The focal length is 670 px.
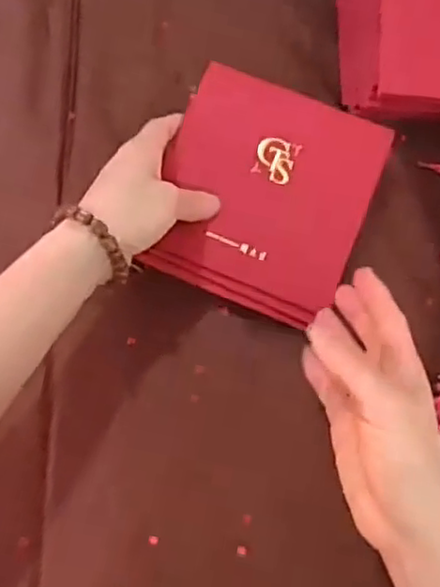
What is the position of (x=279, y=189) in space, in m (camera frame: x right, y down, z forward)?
(0.040, -0.071, 0.448)

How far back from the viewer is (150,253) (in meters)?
0.423

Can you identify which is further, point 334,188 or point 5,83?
point 5,83

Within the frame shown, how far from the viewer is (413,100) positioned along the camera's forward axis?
0.471 metres

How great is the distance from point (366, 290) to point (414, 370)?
60mm

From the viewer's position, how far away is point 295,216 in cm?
44.5

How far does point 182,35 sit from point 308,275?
234mm

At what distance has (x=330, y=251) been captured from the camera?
440mm

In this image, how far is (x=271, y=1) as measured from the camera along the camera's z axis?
0.529 meters

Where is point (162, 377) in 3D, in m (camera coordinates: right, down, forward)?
(-0.037, 0.053, 0.445)

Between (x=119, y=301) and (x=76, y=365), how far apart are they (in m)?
0.049

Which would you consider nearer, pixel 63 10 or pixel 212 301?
pixel 212 301

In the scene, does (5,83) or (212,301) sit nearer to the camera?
(212,301)

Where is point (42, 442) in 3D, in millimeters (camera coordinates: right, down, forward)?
(-111, 92, 437)

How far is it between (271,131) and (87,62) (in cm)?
16.7

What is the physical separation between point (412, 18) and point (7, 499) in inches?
16.45

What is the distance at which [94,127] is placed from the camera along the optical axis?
0.496 metres

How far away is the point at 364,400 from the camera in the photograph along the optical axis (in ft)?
1.073

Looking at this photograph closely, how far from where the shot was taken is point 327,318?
0.415 m

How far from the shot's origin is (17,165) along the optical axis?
482 mm
